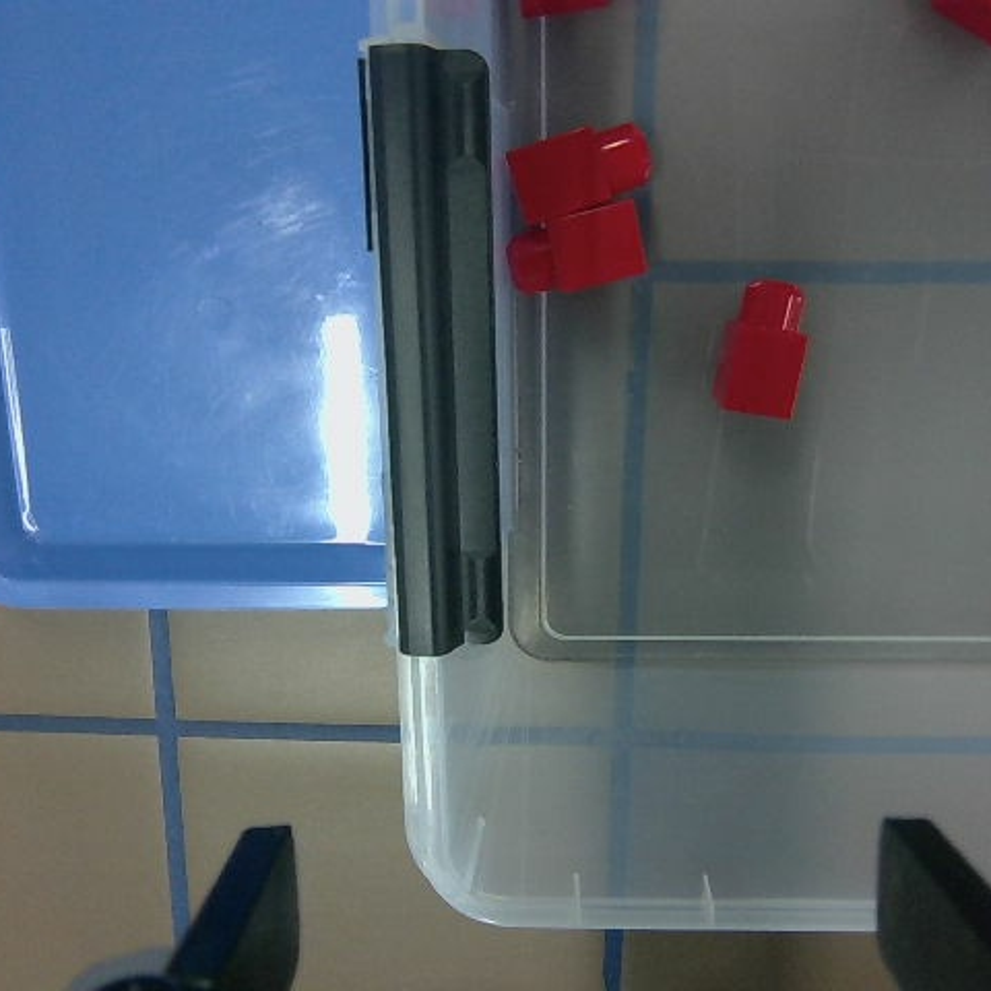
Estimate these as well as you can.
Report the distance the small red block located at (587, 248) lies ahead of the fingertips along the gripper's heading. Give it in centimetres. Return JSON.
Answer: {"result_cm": 25.8}
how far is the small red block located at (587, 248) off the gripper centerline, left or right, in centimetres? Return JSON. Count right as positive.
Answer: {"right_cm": 1.9}
